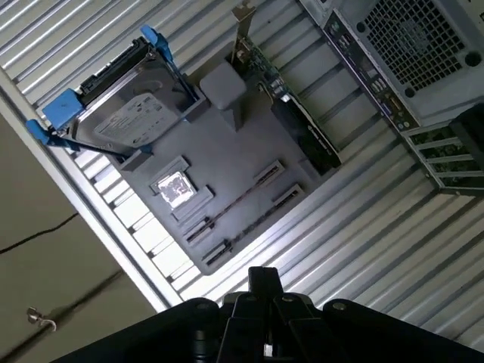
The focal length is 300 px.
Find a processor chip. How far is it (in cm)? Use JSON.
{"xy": [177, 189], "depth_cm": 35.5}
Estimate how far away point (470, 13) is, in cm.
19.9
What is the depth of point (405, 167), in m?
0.370
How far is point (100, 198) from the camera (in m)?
0.375
